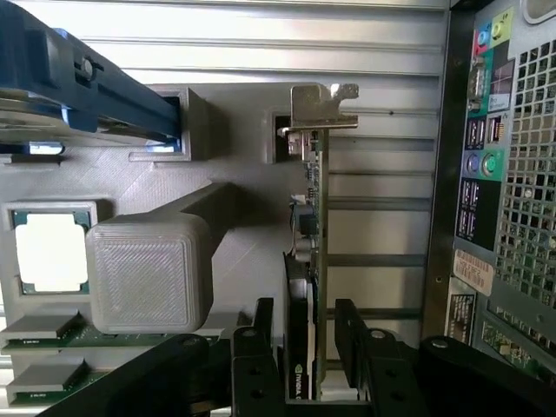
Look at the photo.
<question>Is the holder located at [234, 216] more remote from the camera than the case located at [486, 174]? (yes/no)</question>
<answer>Yes</answer>
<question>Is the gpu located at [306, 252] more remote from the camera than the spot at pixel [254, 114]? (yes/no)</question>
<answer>No</answer>
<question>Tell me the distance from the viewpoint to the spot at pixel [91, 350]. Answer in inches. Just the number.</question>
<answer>9.1</answer>
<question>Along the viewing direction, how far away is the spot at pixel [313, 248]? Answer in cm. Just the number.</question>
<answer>15.0</answer>
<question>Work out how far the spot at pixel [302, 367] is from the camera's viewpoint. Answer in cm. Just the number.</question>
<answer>15.8</answer>
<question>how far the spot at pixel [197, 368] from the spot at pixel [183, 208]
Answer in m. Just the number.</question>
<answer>0.048</answer>
